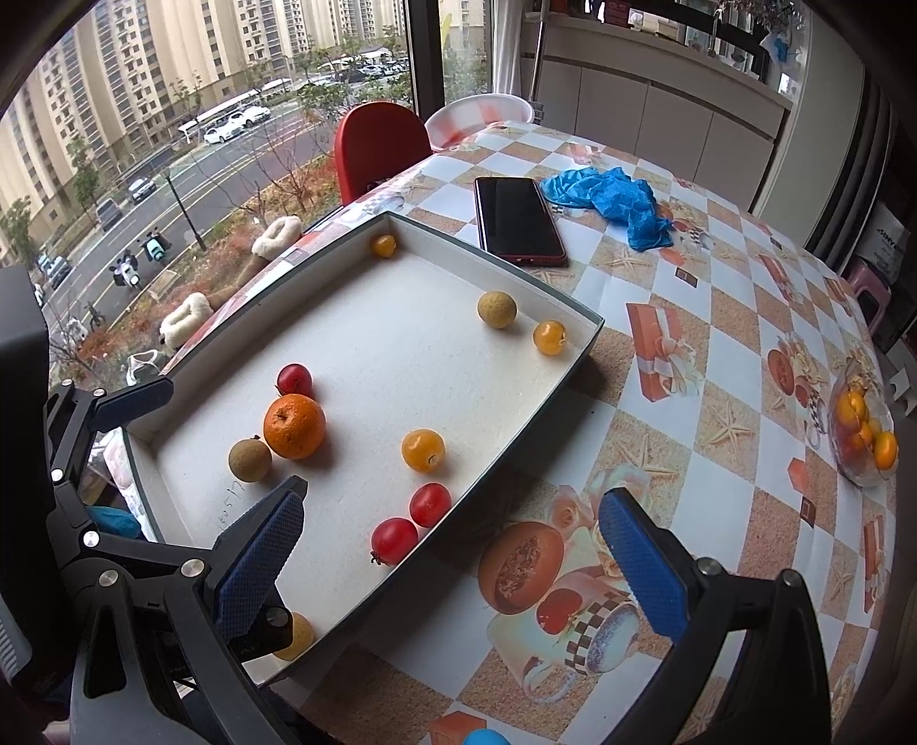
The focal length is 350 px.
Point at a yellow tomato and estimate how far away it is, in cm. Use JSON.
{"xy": [422, 450], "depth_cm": 17.9}
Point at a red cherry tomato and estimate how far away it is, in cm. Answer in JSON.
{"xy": [295, 380], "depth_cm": 20.2}
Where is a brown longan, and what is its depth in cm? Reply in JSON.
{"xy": [250, 458], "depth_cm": 17.3}
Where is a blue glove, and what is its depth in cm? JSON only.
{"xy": [613, 200], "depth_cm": 30.6}
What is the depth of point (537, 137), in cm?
45.9
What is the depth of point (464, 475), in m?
0.191
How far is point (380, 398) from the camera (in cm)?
21.8
